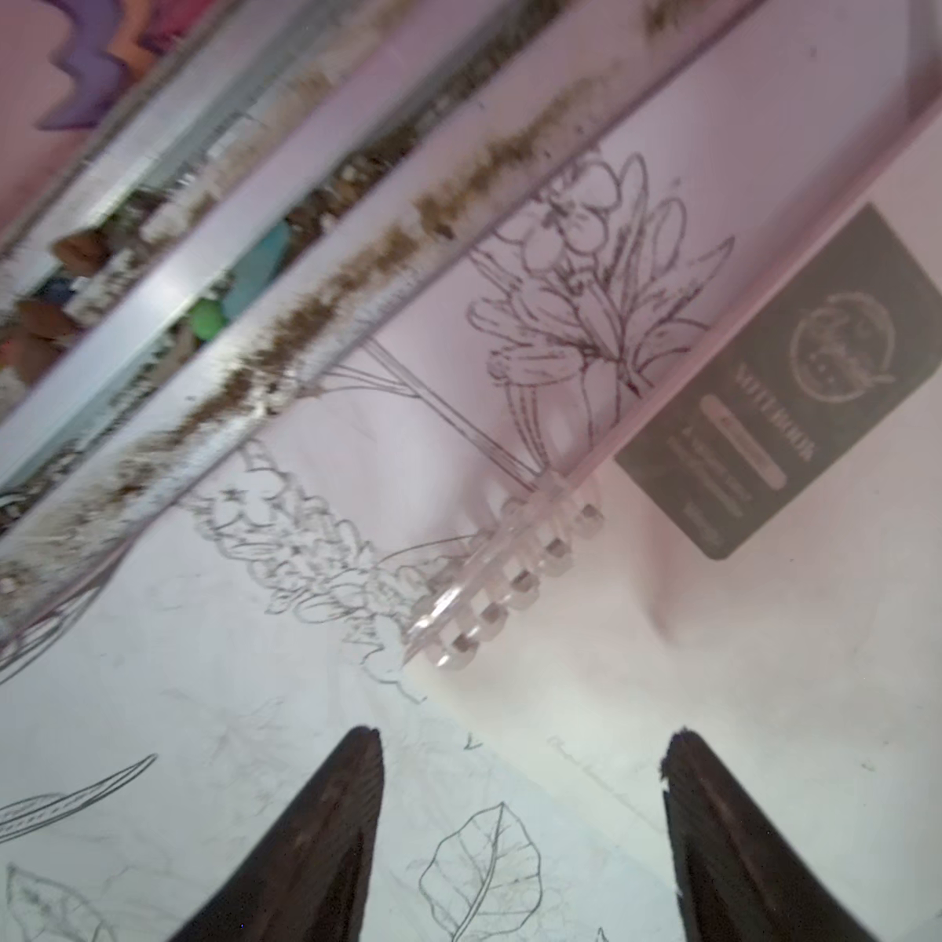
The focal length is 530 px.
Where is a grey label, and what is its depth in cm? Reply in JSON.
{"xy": [843, 345], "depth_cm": 9.7}
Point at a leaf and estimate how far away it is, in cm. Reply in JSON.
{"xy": [482, 878], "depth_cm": 14.0}
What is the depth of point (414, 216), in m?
0.12
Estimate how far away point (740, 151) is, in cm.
9.5
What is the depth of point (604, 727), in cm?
12.1
